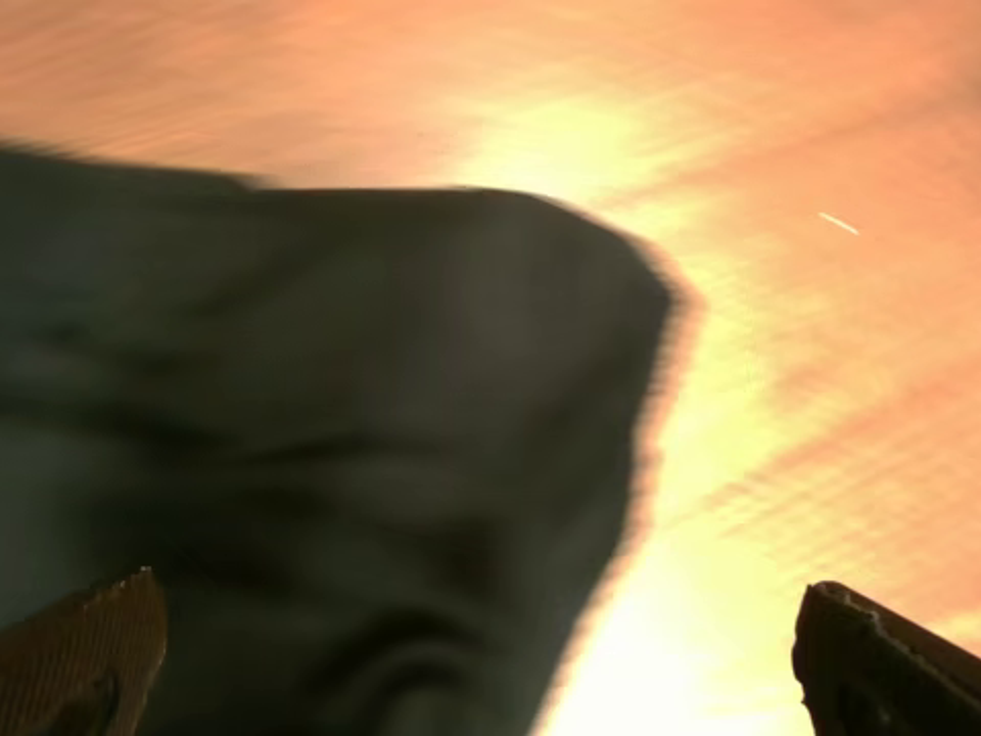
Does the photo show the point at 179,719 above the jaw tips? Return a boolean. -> False
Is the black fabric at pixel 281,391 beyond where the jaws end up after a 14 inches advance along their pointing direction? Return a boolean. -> false
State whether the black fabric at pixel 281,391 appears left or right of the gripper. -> Left!
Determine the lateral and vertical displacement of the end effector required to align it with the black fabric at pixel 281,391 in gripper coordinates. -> 3.0 inches to the left / 1.8 inches down
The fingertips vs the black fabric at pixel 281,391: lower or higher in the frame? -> Lower
